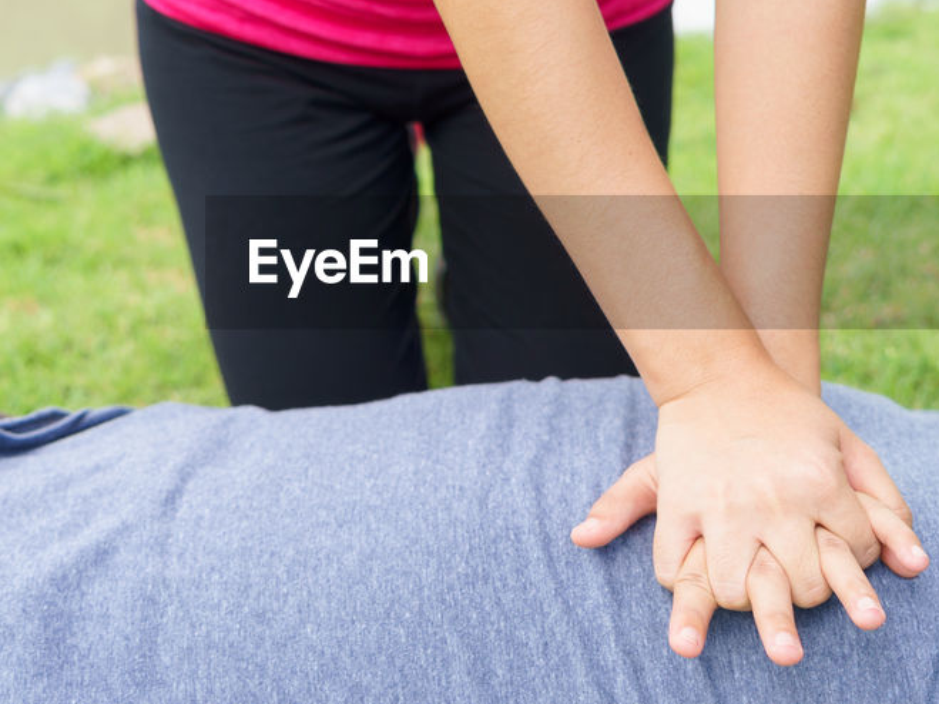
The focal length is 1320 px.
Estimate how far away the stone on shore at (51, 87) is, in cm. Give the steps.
Endpoints: (2, 101), (89, 89)
Actual span ≈ 25.1 cm
Apparent span = √((89 − 2)² + (101 − 89)²) = 88 px
Distance from the camera = focal length × actual span ÷ apparent span = 1320 × 25.1 ÷ 88 = 376.5 cm
